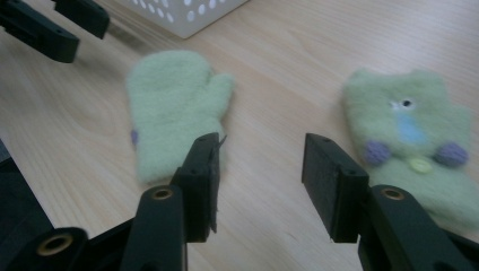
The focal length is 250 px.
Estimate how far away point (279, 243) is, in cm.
13.9
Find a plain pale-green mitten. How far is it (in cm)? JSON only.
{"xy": [170, 106], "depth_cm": 17.5}
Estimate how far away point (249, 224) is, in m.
0.146
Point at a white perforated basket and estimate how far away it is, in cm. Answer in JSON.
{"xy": [186, 14], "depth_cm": 23.4}
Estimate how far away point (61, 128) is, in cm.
19.4
